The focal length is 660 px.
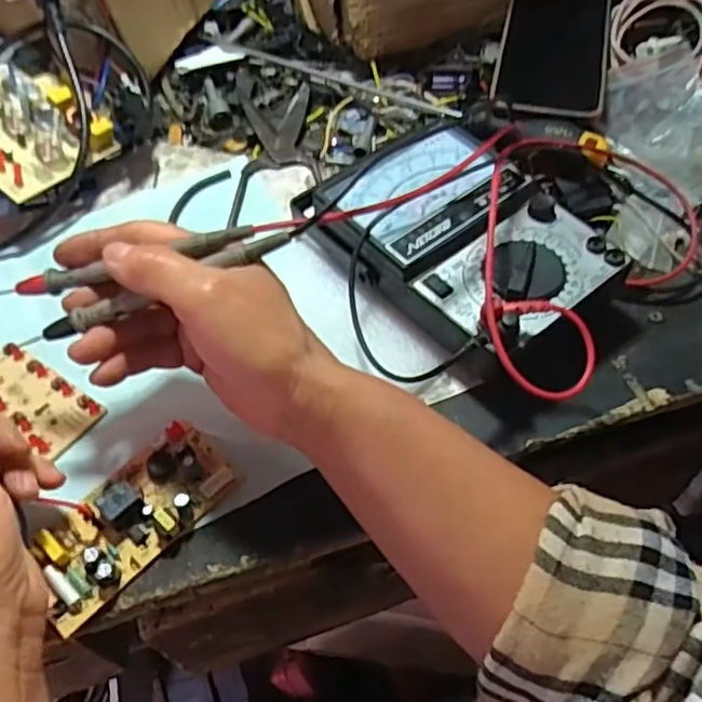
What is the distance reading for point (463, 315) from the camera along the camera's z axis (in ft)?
1.18

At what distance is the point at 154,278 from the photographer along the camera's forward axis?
28.5 cm

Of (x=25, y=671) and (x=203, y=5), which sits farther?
(x=203, y=5)

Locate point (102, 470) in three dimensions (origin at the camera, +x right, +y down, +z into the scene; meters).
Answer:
(-0.136, 0.065, 0.364)

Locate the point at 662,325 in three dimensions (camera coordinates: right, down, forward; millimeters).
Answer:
(188, -15, 400)

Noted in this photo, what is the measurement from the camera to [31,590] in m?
0.28

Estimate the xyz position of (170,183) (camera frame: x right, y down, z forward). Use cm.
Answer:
(-13.4, -12.4, 49.0)

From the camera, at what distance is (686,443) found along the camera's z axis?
445 mm

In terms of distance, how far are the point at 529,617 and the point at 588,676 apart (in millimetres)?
33

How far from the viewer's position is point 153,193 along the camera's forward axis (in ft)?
1.59

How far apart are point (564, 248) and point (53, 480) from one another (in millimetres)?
299

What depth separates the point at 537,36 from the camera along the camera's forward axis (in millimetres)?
601

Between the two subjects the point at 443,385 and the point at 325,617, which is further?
the point at 325,617

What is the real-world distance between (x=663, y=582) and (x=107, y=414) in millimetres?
296

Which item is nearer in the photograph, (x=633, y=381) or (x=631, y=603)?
(x=631, y=603)

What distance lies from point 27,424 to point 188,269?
0.541ft

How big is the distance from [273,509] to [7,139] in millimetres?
319

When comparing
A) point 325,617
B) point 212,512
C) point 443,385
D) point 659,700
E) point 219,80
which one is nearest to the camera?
point 659,700

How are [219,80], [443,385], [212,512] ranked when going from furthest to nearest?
[219,80], [443,385], [212,512]

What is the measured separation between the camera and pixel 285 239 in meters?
0.29

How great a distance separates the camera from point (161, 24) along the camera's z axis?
1.769 feet

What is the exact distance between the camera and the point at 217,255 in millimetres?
297

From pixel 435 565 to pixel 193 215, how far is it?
0.976 ft
